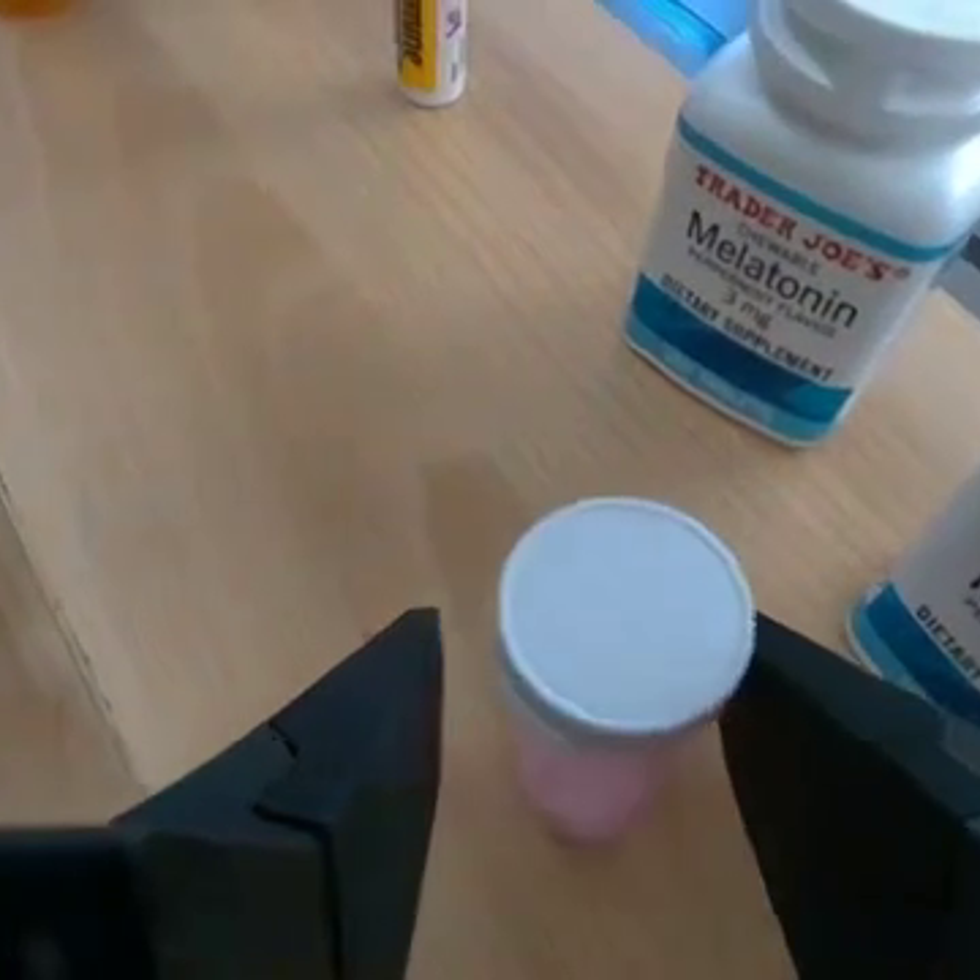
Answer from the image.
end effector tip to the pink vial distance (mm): 21
